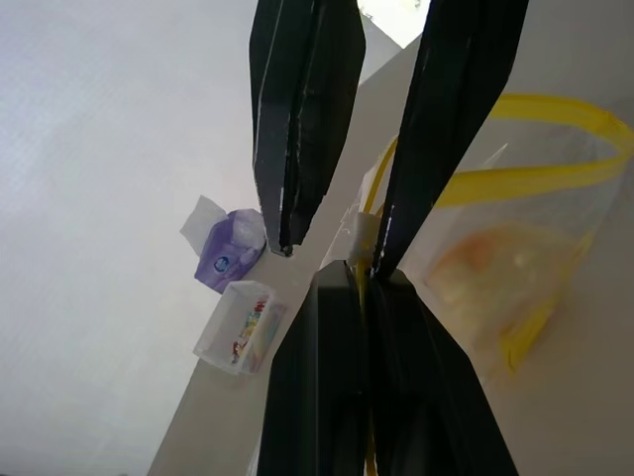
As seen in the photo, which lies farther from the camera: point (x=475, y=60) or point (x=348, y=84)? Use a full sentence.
Looking at point (x=475, y=60) and point (x=348, y=84), the one further back is point (x=348, y=84).
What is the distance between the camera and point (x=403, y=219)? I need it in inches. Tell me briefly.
The distance between the lens and point (x=403, y=219) is 2.9 inches.
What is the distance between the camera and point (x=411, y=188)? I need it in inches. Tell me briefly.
From the lens, point (x=411, y=188) is about 2.8 inches away.
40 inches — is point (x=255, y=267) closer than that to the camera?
yes
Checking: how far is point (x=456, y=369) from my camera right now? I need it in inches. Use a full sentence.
As far as I can tell, point (x=456, y=369) is 2.5 inches from the camera.
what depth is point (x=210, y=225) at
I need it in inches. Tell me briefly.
Point (x=210, y=225) has a depth from the camera of 25.3 inches.
